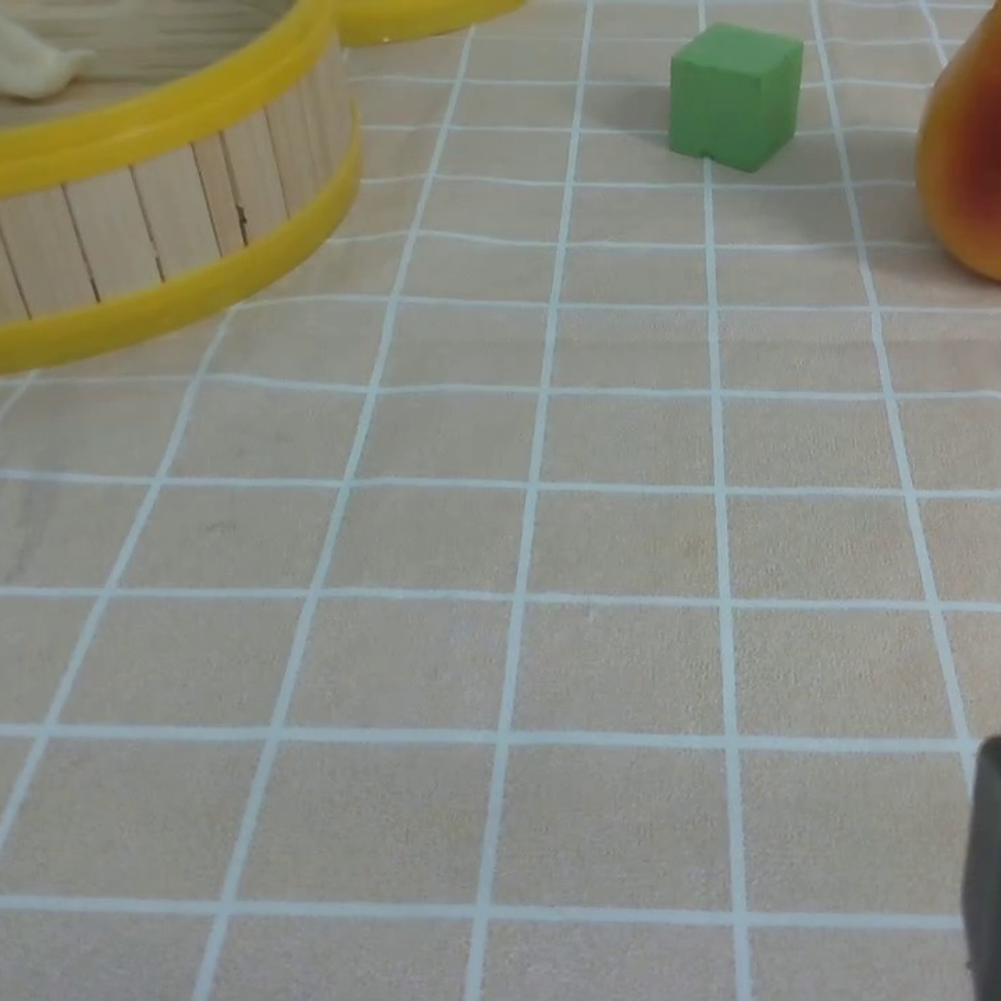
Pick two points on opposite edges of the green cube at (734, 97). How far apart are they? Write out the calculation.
Physical size ≈ 4.5 cm
Opposite edges: (670, 90), (798, 104)
Apparent size = √((798 − 670)² + (104 − 90)²) = 129 px
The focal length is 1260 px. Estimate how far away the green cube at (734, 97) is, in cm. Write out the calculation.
Depth = focal length × physical size ÷ apparent size = 1260 × 4.5 ÷ 129 = 44.0 cm
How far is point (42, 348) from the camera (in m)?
0.367
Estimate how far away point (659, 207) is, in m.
0.428
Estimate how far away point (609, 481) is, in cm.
33.0
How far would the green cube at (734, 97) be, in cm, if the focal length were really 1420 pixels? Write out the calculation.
Depth = focal length × physical size ÷ apparent size = 1420 × 4.5 ÷ 129 = 49.5 cm
